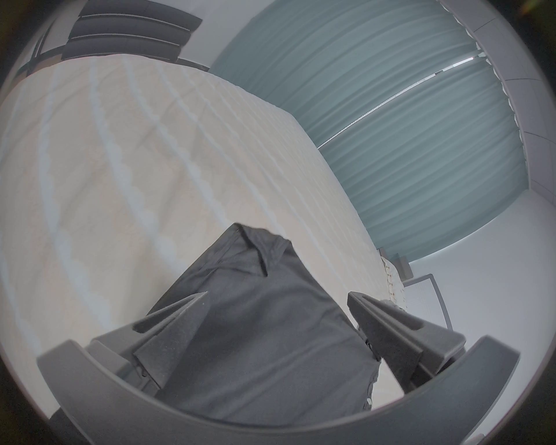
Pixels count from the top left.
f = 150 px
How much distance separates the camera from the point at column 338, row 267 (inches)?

approximately 14.4 in

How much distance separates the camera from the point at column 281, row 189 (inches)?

approximately 12.2 in

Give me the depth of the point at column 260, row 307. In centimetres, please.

approximately 15.2 cm

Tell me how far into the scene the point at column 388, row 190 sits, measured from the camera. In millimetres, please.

approximately 1220 mm

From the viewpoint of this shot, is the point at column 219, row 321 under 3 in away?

no

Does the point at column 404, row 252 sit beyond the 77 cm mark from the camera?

yes

